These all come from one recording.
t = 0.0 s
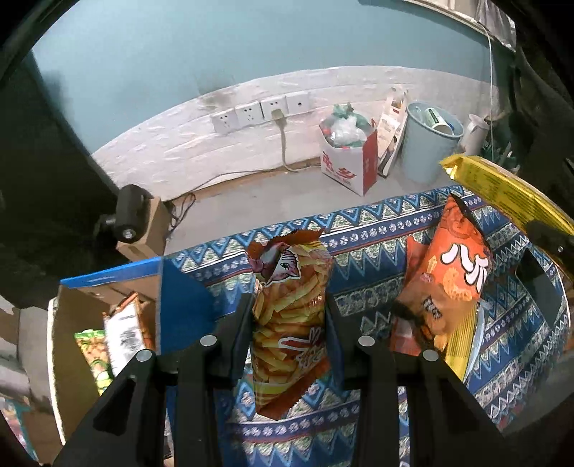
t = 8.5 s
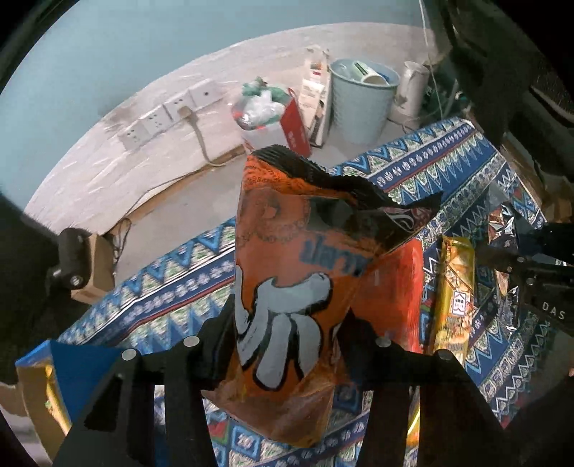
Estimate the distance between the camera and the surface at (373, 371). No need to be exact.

~6 cm.

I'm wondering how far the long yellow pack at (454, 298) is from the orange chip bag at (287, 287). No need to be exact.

~19 cm.

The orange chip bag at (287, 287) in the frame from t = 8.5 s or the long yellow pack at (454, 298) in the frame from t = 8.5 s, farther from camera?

The long yellow pack.

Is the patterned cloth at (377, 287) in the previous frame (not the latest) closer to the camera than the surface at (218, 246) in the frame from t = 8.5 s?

No.

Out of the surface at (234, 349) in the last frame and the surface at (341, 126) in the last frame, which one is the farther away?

The surface at (341, 126) in the last frame.

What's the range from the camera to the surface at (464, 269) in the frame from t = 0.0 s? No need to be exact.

~16 cm.

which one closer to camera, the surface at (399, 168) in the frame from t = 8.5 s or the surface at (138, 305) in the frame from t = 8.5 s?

The surface at (138, 305) in the frame from t = 8.5 s.

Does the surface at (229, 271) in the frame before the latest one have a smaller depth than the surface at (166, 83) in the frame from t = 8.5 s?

Yes.

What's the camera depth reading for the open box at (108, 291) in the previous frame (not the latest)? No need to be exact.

~23 cm.

